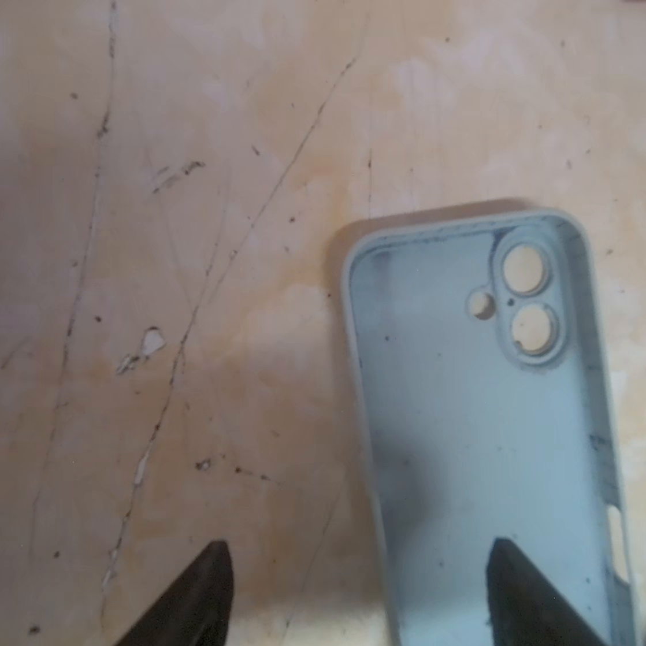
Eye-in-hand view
For the fingers to line up with the blue case at <474, 432>, the hand should shift 0.036 m right.
In the end effector frame, the vertical misalignment between the approach axis and the blue case at <474, 432> is 0.012 m up.
Counting only the direction the gripper points, the blue case at <474, 432> is ahead of the jaw tips by 0.033 m.
